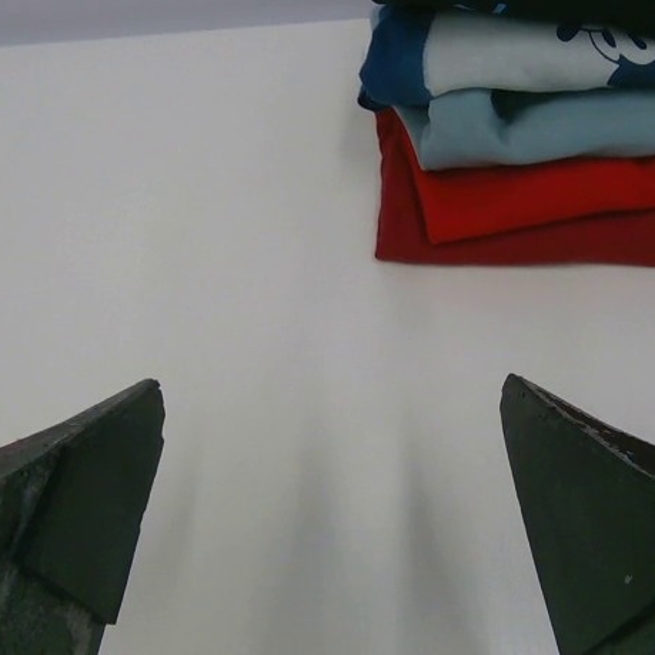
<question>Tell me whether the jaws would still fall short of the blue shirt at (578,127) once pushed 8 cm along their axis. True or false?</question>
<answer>True.</answer>
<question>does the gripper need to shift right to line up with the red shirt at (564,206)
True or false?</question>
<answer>True.</answer>
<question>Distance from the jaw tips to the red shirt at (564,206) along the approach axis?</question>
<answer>Around 14.6 cm.</answer>
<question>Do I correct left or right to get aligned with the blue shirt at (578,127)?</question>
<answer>Right.</answer>
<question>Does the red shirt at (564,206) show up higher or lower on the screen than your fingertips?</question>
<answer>Higher.</answer>
